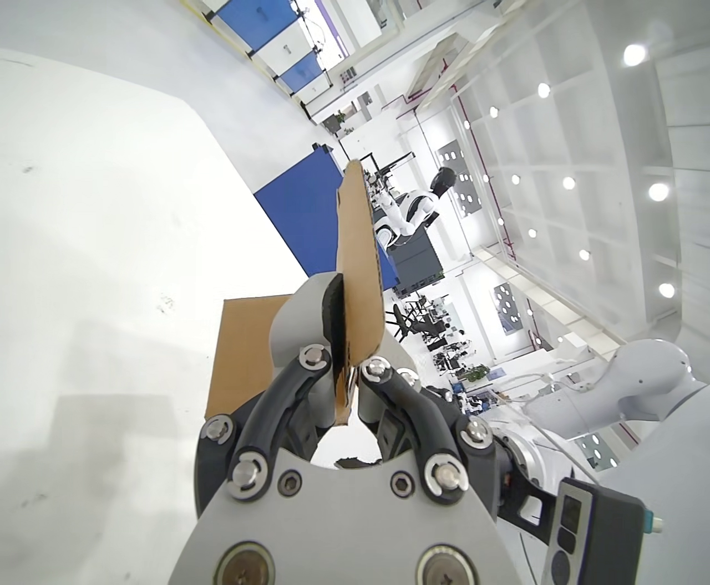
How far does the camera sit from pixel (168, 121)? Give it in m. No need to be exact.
0.43 m, roughly.
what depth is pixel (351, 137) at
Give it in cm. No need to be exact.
It's about 741 cm away.
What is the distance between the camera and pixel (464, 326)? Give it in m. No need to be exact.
Roughly 7.17 m.
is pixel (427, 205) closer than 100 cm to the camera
nope
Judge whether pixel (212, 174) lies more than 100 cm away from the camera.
nope
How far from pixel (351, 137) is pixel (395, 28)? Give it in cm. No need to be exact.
Straight line: 256 cm.
